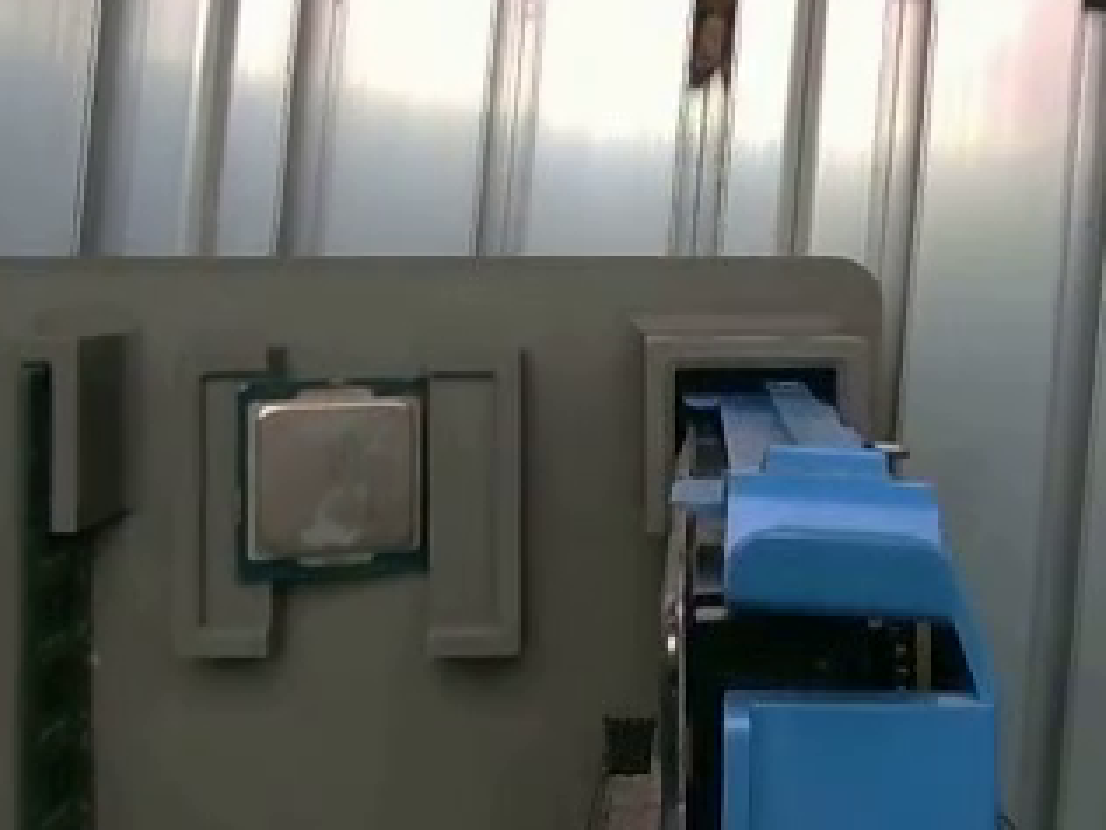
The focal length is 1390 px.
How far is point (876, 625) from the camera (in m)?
0.12
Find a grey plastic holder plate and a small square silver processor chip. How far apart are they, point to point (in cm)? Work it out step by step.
Grey plastic holder plate: at (383, 723), depth: about 27.0 cm
Small square silver processor chip: at (330, 450), depth: about 26.3 cm
Offset in the image plane: about 5.5 cm
Depth offset = 27.0 - 26.3 = 0.7 cm
Distance = sqrt(offset in the image plane^2 + depth offset^2) = sqrt(5.5^2 + 0.7^2) = 5.5 cm
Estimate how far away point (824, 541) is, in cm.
11.4
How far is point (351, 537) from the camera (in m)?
0.26
